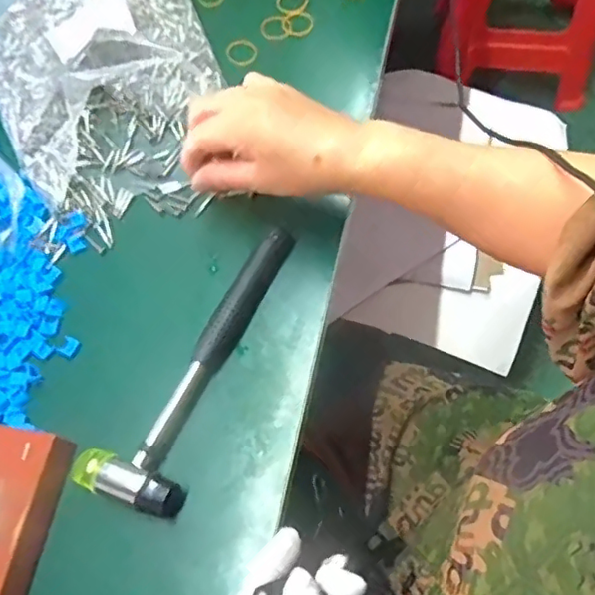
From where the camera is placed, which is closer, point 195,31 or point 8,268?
point 8,268

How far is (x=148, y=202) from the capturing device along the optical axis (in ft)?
1.74

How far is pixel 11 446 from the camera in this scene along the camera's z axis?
1.363ft

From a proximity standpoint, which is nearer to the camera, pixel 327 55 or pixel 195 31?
pixel 195 31

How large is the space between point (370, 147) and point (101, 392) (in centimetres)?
27.7

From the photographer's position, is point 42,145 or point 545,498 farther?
point 42,145

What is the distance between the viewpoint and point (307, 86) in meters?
0.84

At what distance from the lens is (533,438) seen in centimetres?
28.7

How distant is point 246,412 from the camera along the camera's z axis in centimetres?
43.0

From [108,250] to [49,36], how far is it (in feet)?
0.72

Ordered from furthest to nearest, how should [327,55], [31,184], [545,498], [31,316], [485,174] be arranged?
1. [327,55]
2. [31,184]
3. [31,316]
4. [485,174]
5. [545,498]

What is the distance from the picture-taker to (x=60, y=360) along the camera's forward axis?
0.47 m

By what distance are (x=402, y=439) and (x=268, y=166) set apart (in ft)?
1.03

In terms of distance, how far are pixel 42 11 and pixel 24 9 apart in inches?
1.13

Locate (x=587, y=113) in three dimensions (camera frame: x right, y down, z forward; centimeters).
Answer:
(75.9, -47.7, 146.7)

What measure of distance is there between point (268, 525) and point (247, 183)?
254mm

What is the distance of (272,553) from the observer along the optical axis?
1.089ft

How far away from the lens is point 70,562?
391 millimetres

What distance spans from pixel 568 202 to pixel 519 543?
24.0 cm

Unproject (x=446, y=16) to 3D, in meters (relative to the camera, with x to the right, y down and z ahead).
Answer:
(0.359, -0.659, 1.400)

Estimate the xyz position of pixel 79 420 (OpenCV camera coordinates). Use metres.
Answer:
(-0.164, 0.095, 0.447)

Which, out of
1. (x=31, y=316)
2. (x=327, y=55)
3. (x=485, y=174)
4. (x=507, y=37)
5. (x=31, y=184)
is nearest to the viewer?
(x=485, y=174)

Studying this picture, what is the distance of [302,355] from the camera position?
17.69 inches
